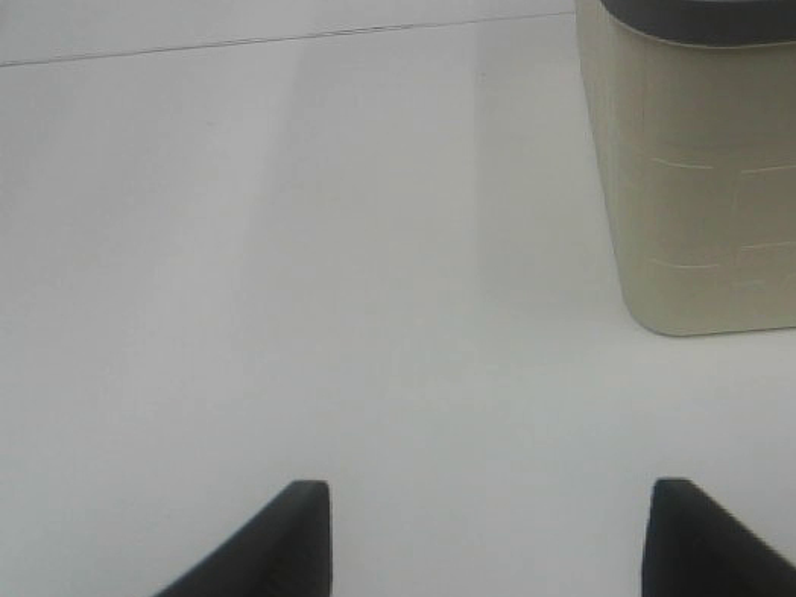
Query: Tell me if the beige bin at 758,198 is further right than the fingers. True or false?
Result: True.
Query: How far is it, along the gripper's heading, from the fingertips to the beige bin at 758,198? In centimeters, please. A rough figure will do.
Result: 21 centimeters.
